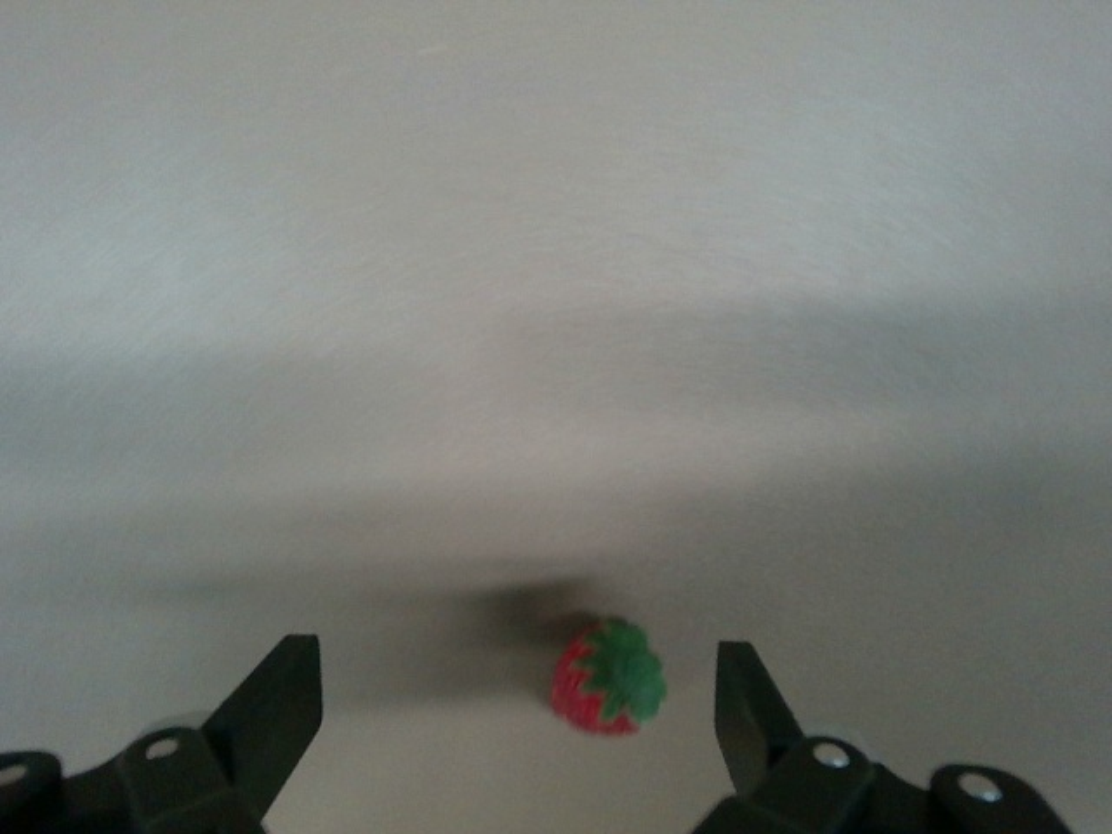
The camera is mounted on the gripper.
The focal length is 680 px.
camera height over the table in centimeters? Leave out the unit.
18.8
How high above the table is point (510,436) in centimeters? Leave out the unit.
0.0
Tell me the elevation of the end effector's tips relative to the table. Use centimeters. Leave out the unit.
3.6
